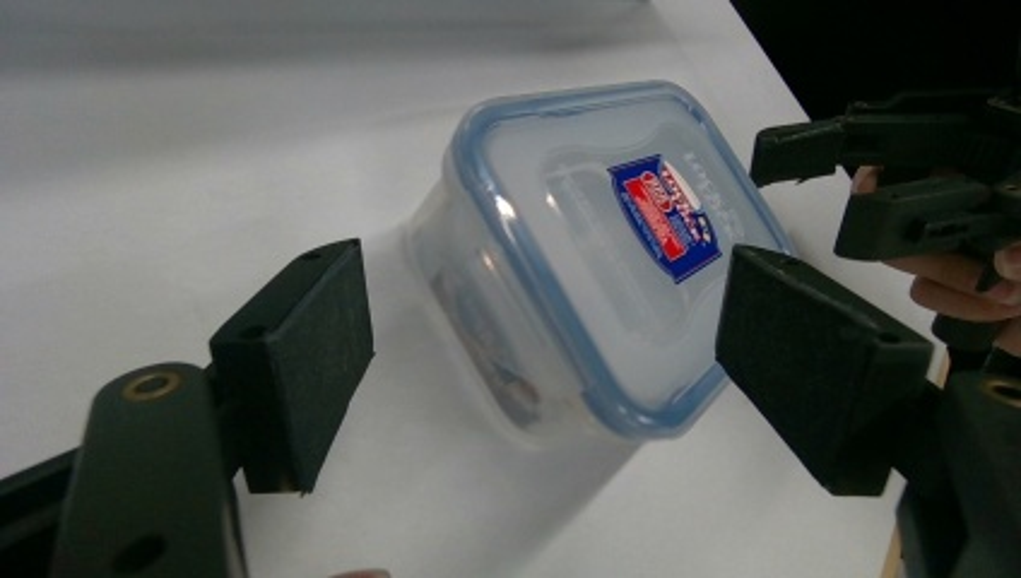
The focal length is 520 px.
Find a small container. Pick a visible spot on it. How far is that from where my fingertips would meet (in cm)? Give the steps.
Where the fingertips would meet: at (555, 324), depth ≈ 11.4 cm
Small container: at (591, 210), depth ≈ 13.4 cm
Forward = object depth − fingertip depth = 13.4 − 11.4 = 2.0 cm
Right of the fingertips ≈ 1.1 cm
Down from the fingertips ≈ -2.8 cm
Distance = √(forward² + right² + down²) = √(2.0² + 1.1² + (-2.8)²) = 3.6 cm
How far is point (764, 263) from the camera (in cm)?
9.3
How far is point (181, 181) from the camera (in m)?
0.13
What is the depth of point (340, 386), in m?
0.09
